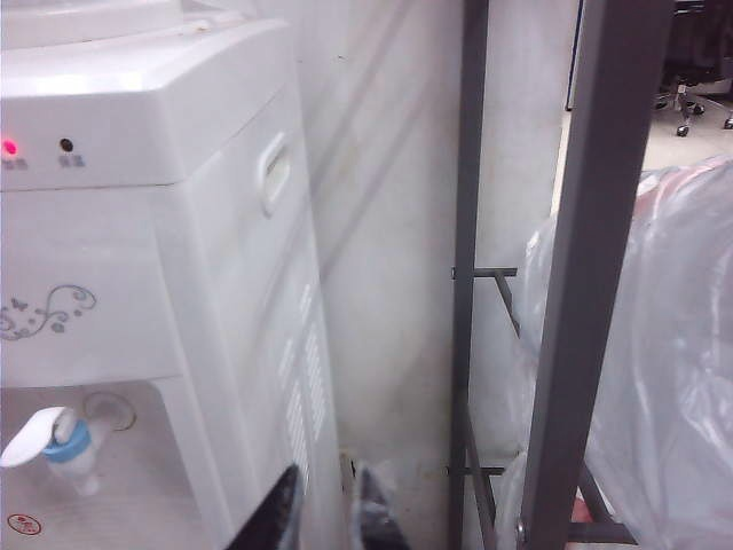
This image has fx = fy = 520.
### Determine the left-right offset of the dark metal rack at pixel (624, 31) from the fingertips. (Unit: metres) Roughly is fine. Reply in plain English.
To be in line with the dark metal rack, the fingertips should slide 0.10 metres right.

